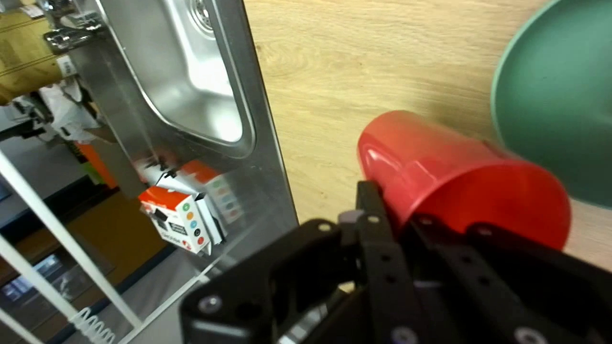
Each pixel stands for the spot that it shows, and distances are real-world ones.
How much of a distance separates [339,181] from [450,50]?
251mm

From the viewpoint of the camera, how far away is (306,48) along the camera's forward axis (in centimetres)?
40.6

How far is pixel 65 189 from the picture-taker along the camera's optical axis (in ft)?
8.337

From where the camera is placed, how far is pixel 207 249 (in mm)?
987

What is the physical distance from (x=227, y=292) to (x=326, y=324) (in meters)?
0.026

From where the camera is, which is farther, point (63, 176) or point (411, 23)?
point (63, 176)

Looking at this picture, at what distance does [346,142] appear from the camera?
456 millimetres

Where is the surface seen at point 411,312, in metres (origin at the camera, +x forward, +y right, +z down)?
(0.075, 0.022, 0.030)

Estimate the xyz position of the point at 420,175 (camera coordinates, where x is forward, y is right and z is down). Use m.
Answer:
(0.141, 0.045, 0.001)

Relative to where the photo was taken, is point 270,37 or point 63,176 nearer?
point 270,37

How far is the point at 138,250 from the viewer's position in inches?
100.72

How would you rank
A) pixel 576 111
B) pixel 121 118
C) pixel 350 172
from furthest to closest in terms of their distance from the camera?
pixel 121 118 → pixel 350 172 → pixel 576 111

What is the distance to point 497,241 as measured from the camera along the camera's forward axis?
4.47 inches

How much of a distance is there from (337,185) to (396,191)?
37.6 cm

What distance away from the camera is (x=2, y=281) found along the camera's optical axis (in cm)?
227.5

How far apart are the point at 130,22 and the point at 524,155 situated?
67.4 cm

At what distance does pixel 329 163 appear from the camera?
50.4cm

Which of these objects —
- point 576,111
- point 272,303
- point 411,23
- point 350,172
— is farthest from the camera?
point 350,172

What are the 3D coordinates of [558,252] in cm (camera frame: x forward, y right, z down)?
(10.9, 7.7, 2.5)

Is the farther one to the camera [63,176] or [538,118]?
[63,176]

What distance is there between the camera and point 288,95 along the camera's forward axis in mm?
474

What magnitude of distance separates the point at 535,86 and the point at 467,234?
0.190m

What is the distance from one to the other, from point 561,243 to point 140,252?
2.808 meters
